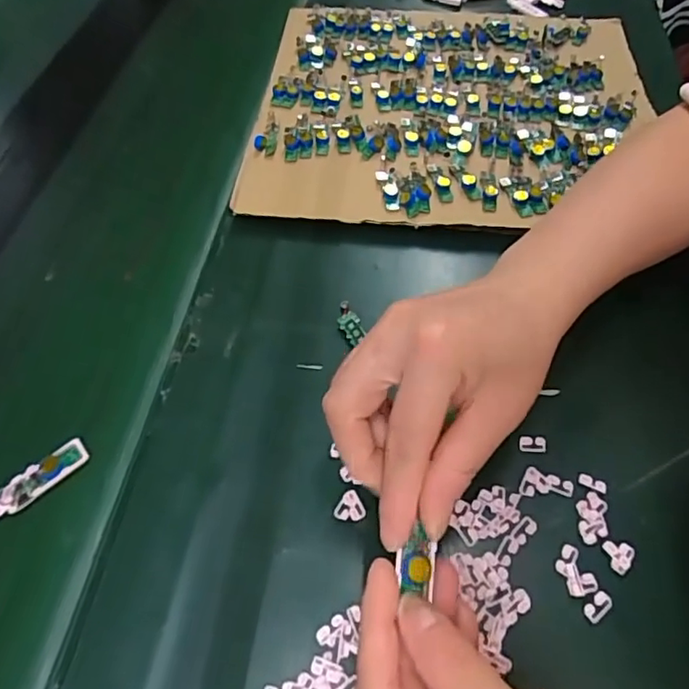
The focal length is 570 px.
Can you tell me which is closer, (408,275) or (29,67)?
(408,275)

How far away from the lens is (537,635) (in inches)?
12.02

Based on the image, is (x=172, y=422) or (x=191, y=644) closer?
(x=191, y=644)

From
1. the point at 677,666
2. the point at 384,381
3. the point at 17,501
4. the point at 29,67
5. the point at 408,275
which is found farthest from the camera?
the point at 29,67

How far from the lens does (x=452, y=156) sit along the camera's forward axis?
1.436 feet

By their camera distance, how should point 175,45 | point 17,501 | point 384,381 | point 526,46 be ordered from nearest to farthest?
point 384,381 < point 17,501 < point 526,46 < point 175,45

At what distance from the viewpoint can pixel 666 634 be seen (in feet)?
1.00

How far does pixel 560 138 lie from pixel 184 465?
36.8cm

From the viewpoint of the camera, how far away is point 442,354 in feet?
0.78

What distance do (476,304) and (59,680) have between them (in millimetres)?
262

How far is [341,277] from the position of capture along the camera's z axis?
410 millimetres

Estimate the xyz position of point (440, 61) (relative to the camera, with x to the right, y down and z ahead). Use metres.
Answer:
(0.093, -0.274, 0.504)

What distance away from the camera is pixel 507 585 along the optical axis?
316 millimetres

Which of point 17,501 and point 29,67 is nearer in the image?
point 17,501

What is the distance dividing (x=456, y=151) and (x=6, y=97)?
0.80 m

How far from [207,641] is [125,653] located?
0.124 ft

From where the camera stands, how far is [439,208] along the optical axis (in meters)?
0.42

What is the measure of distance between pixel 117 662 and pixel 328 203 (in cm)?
29.3

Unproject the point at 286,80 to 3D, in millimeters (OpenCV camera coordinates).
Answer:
(-53, -246, 497)

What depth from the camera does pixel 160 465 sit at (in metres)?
0.35

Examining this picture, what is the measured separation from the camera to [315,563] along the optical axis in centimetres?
32.8

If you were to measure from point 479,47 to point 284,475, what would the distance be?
435 mm

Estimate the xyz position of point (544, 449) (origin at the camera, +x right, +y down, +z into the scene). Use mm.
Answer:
(119, 58, 347)
